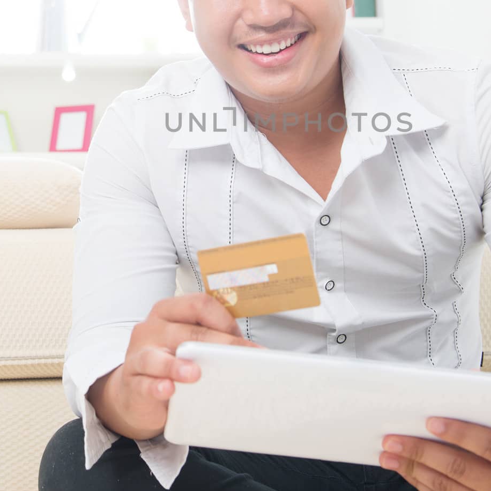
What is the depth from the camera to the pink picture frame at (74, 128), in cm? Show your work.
Edge pixels: (71, 106), (71, 153)
Physical size parallel to the image plane: about 16.8 cm
Size in the image = 153 - 106 = 47 px
Focal length: about 890 px
Distance = focal length * physical size / size in the image = 890 * 16.8 / 47 = 318.1 cm
